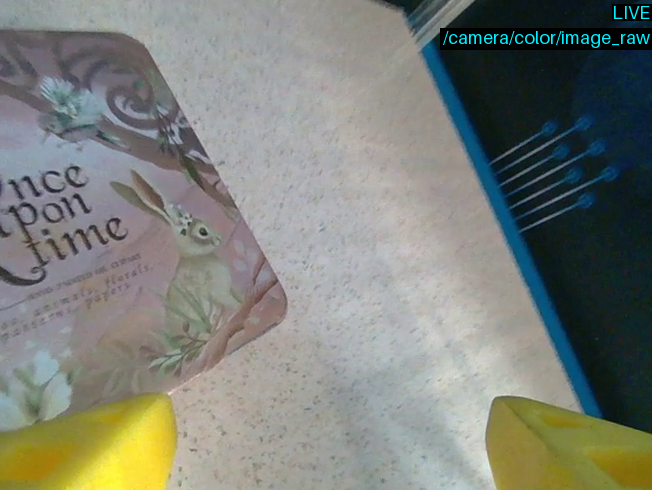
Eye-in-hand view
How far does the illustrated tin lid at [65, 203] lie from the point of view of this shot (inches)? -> I'd say 7.5 inches.
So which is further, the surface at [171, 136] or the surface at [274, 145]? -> The surface at [274, 145] is more distant.
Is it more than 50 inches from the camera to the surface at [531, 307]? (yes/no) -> No
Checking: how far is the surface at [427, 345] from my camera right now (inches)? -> It's roughly 16.7 inches from the lens.
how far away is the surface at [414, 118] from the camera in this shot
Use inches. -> The depth is 23.1 inches.
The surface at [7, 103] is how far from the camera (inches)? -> Close to 7.5 inches.
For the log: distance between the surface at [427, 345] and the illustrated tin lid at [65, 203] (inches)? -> Best guess: 13.0 inches.
